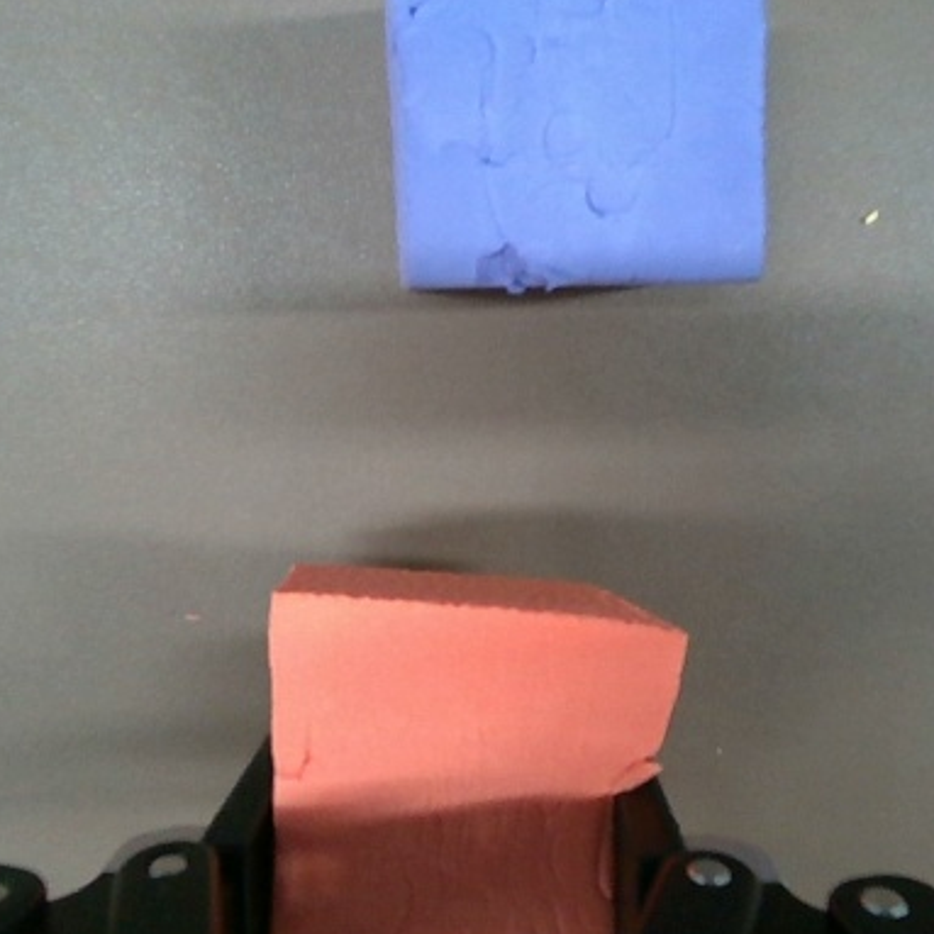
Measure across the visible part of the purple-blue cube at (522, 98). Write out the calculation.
Physical size ≈ 6.2 cm
Opposite edges: (391, 98), (764, 98)
Apparent size = 764 − 391 = 373 px
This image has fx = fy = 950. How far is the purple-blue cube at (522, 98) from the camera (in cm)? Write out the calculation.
Distance from the camera = focal length × physical size / apparent size = 950 × 6.2 / 373 = 15.8 cm
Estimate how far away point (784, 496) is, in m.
0.230
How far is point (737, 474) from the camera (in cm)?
22.8
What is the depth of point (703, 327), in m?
0.221
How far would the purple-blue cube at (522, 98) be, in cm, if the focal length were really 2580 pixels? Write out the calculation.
Distance from the camera = focal length × physical size / apparent size = 2580 × 6.2 / 373 = 42.9 cm
